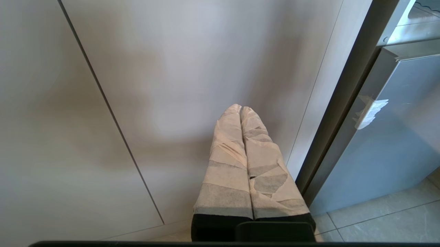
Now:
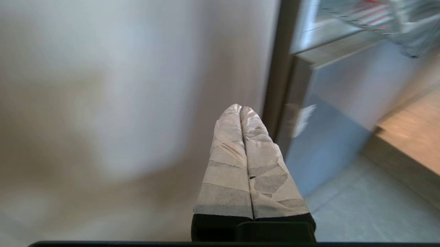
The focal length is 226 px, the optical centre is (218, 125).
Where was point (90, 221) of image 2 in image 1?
[172, 152]
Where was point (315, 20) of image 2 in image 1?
[413, 16]
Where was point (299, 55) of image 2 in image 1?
[386, 47]
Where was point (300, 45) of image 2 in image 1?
[389, 40]
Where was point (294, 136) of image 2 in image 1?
[359, 128]
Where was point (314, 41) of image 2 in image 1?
[404, 38]
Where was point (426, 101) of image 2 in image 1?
out of view
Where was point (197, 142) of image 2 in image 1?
[268, 110]
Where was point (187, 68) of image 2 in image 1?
[282, 41]
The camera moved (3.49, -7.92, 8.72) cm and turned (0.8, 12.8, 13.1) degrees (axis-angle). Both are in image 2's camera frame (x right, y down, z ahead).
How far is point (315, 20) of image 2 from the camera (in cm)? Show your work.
Match in image 1: (413, 16)
Lens distortion: small
Without the rotation = (413, 16) rotated by (-0.8, -12.8, -13.1) degrees = (314, 4)
Shift in y = 4 − 20 = -16 px
Pixels from centre = 4 − 125 = -121 px
Depth = (focal length × move down − pixels from centre × move ahead) ÷ shift = (226 × (-7.92) − (-121) × 8.72) ÷ (-16) = (-1789.92 − (-1055.12)) ÷ (-16) = -734.8 ÷ (-16) = 45.9 cm
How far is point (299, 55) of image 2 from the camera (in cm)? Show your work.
Match in image 1: (386, 47)
Lens distortion: small
Without the rotation = (386, 47) rotated by (-0.8, -12.8, -13.1) degrees = (300, 33)
Shift in y = 33 − 55 = -22 px
Pixels from centre = 33 − 125 = -92 px
Depth = (focal length × move down − pixels from centre × move ahead) ÷ shift = (226 × (-7.92) − (-92) × 8.72) ÷ (-22) = (-1789.92 − (-802.24)) ÷ (-22) = -987.68 ÷ (-22) = 44.9 cm
